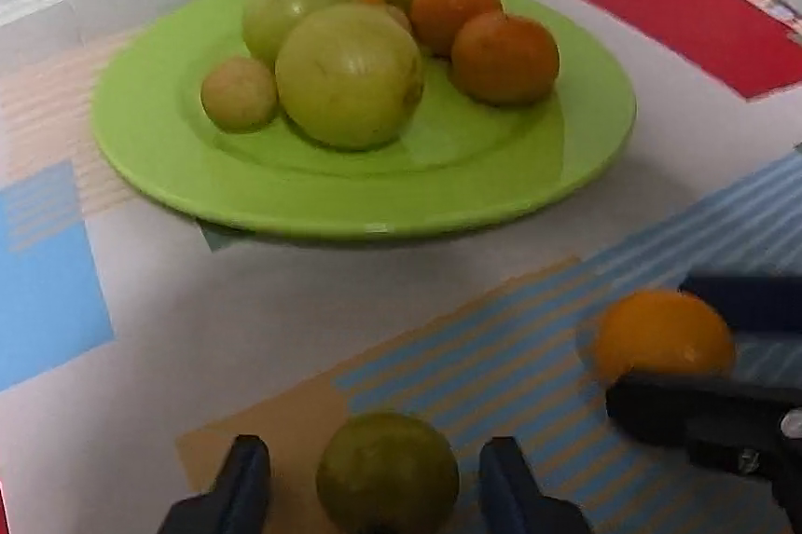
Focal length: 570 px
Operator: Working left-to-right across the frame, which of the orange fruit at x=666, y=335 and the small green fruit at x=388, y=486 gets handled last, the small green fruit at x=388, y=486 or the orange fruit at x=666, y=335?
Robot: the orange fruit
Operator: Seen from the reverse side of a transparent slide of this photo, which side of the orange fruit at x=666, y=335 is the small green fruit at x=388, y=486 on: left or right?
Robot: right
